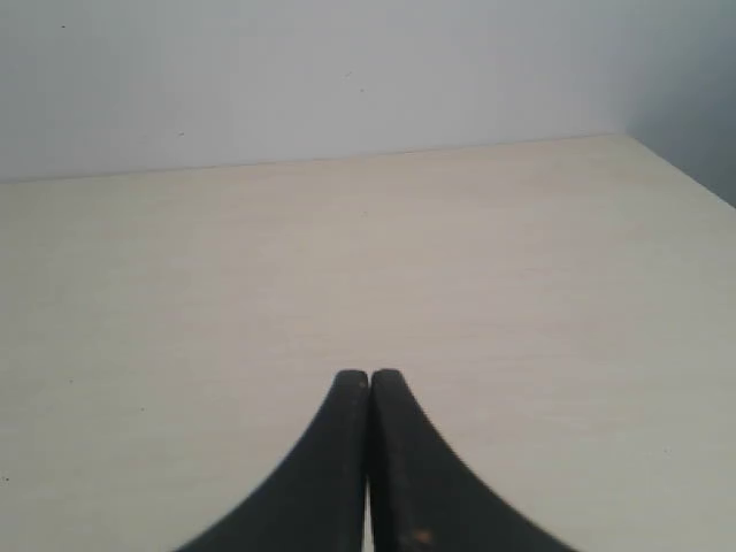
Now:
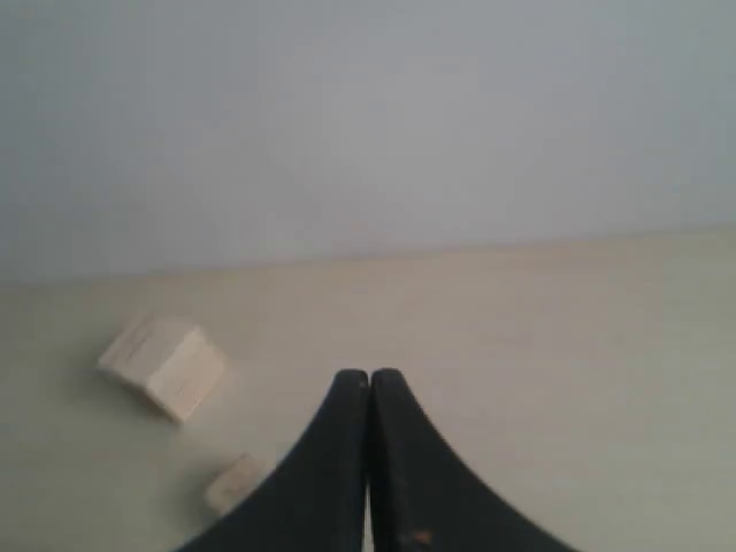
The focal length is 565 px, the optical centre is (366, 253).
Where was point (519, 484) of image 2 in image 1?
[253, 302]
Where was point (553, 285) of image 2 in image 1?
[304, 183]
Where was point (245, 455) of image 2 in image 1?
out of view
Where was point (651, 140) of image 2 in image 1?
[379, 44]
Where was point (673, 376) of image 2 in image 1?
[402, 226]
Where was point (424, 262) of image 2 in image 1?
[179, 175]
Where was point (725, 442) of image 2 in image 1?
[443, 257]
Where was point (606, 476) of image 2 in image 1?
[339, 287]
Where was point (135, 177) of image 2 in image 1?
out of view
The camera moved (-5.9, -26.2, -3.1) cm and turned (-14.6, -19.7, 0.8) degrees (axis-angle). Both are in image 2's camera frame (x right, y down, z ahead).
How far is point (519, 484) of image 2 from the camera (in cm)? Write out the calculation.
Match in image 1: (253, 302)
Lens distortion: small
Corrected for the turn = (253, 302) rotated by (14.6, 19.7, -0.8) degrees = (450, 156)
Disparity in y = 156 - 484 = -328 px
Pixels from centre = 156 - 253 = -97 px
Depth = (focal length · move down - pixels from centre · move ahead) / disparity = (565 · (-26.2) - (-97) · (-3.1)) / (-328) = (-14803 - 300.7) / (-328) = -15103.7 / (-328) = 46.0 cm
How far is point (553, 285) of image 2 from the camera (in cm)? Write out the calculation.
Match in image 1: (304, 183)
Lens distortion: small
Corrected for the turn = (304, 183) rotated by (14.6, 19.7, -0.8) degrees = (502, 23)
Disparity in y = 23 - 285 = -262 px
Pixels from centre = 23 - 253 = -230 px
Depth = (focal length · move down - pixels from centre · move ahead) / disparity = (565 · (-26.2) - (-230) · (-3.1)) / (-262) = (-14803 - 713) / (-262) = -15516 / (-262) = 59.2 cm
